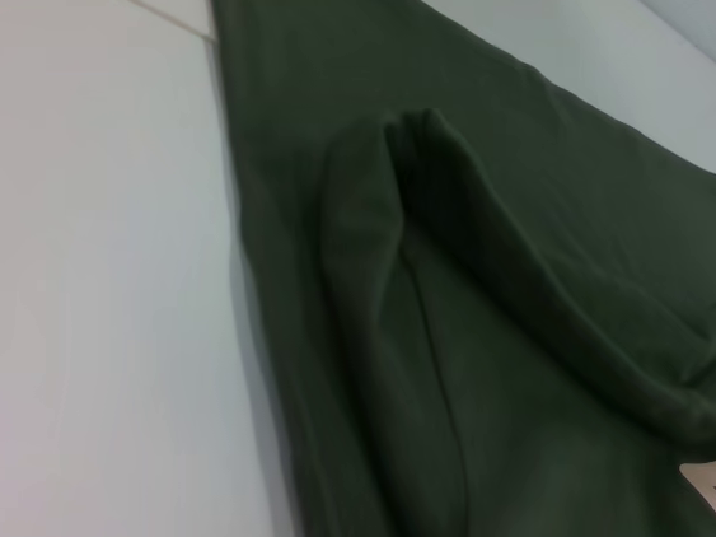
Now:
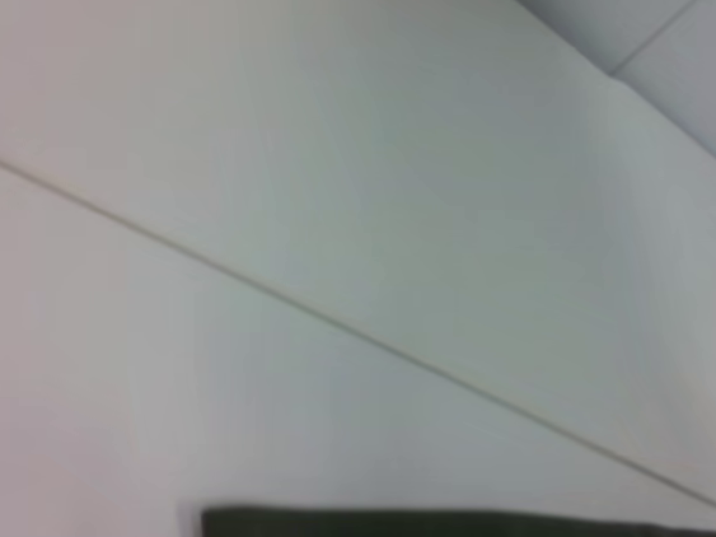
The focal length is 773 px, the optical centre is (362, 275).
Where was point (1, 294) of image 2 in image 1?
[18, 38]
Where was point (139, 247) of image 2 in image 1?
[139, 19]
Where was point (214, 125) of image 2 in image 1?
out of view
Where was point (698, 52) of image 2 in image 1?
out of view
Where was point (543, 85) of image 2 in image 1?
out of view
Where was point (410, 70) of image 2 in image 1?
out of view
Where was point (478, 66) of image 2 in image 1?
out of view
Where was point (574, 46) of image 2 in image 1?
out of view
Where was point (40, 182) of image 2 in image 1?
out of view
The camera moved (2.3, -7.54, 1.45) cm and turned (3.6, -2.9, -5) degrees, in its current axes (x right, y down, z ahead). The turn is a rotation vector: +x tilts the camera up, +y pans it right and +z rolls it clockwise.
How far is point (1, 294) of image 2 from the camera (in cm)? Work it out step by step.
Match in image 1: (18, 38)
Lens distortion: small
Corrected for the turn = (18, 38) rotated by (-3.6, 2.9, 5) degrees = (88, 68)
Shift in y = 68 - 294 = -226 px
Pixels from centre = 68 - 275 = -207 px
Depth = (focal length * move down - pixels from centre * move ahead) / shift = (773 * (-7.54) - (-207) * 1.45) / (-226) = (-5828.42 - (-300.15)) / (-226) = -5528.27 / (-226) = 24.5 cm
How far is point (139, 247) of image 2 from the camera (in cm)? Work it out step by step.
Match in image 1: (139, 19)
Lens distortion: small
Corrected for the turn = (139, 19) rotated by (-3.6, 2.9, 5) degrees = (205, 59)
Shift in y = 59 - 247 = -188 px
Pixels from centre = 59 - 275 = -216 px
Depth = (focal length * move down - pixels from centre * move ahead) / shift = (773 * (-7.54) - (-216) * 1.45) / (-188) = (-5828.42 - (-313.2)) / (-188) = -5515.22 / (-188) = 29.3 cm
